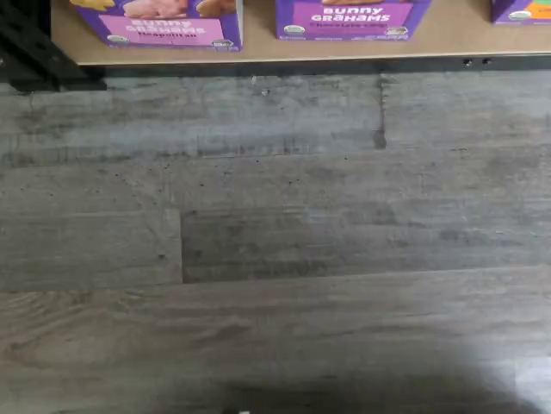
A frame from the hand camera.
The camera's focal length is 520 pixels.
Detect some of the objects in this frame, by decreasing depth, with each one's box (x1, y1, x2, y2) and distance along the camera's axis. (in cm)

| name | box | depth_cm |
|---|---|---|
| purple bunny grahams box | [276, 0, 431, 41] | 49.1 |
| purple bunny grahams box | [71, 0, 243, 51] | 47.4 |

